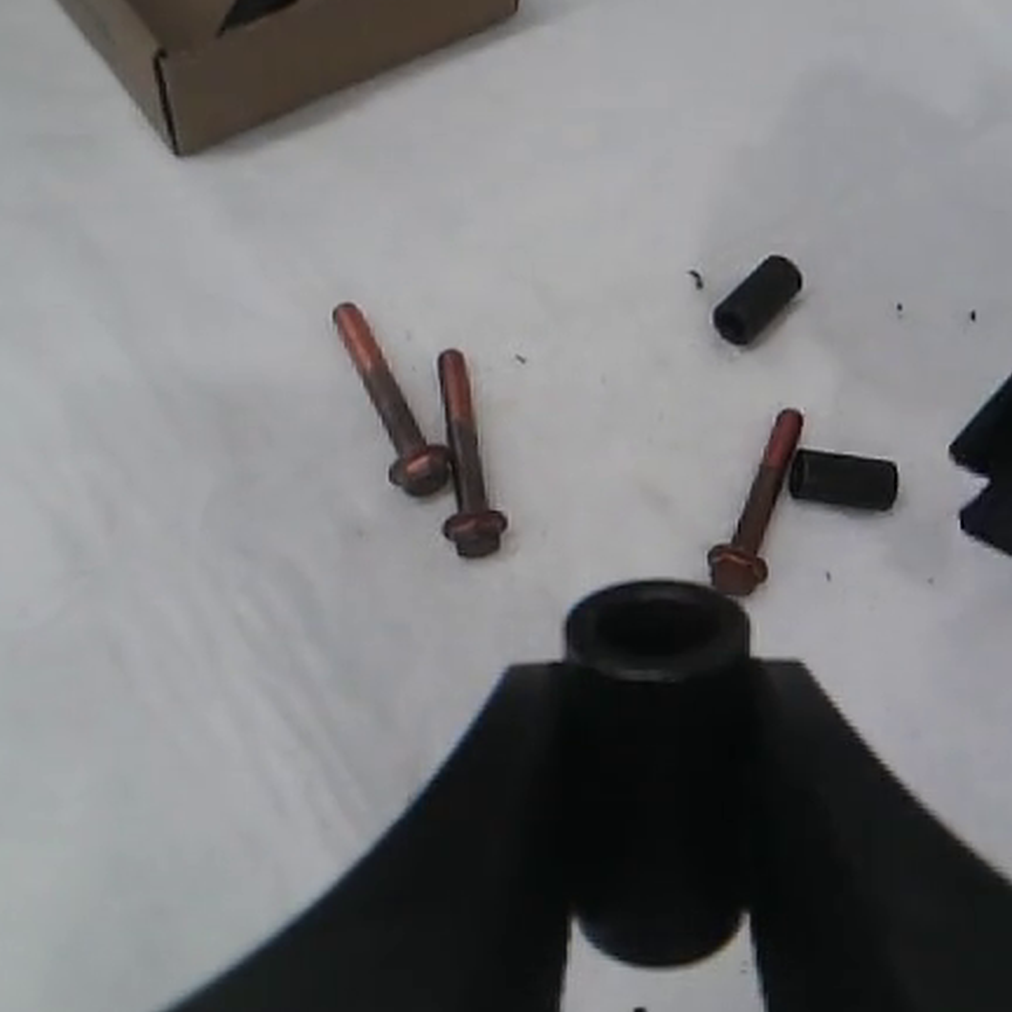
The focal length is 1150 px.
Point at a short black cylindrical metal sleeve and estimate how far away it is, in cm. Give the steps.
Location: (657, 858)
Edges: (658, 582), (658, 968)
Size in pixels = 968 − 582 = 386 px
True size ≈ 3.7 cm
Distance = focal length × true size ÷ size in pixels = 1150 × 3.7 ÷ 386 = 11.0 cm
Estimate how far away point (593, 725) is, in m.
0.104
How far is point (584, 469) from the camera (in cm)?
38.6
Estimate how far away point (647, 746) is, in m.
0.103
